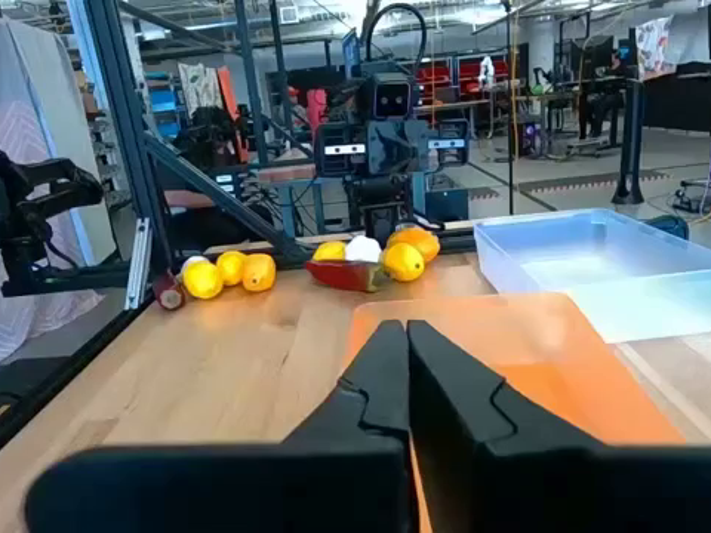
Question: Would you mind estimating how wide the lemon at (405, 264) is?
Answer: Approximately 57 mm

